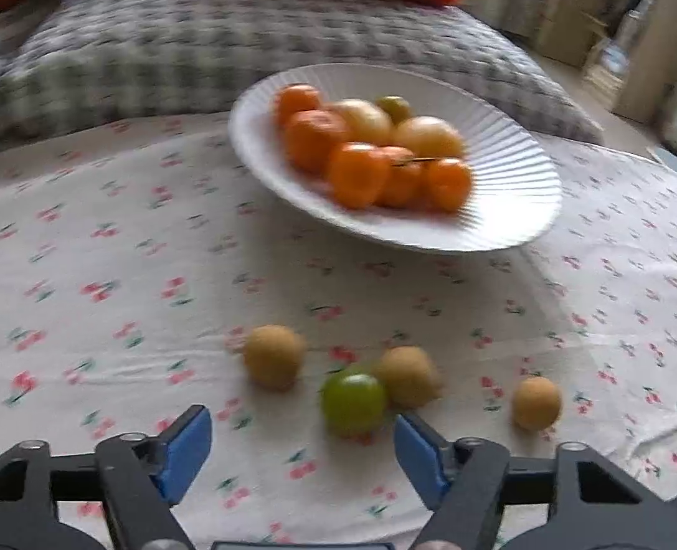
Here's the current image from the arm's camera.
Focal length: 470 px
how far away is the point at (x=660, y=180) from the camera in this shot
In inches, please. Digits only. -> 18
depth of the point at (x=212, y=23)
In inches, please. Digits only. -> 13
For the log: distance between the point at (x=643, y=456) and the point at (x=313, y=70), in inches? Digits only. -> 13
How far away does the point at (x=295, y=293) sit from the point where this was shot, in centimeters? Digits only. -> 24
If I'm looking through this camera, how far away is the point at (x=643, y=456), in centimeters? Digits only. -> 20
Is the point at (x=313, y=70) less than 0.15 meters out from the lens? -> nope
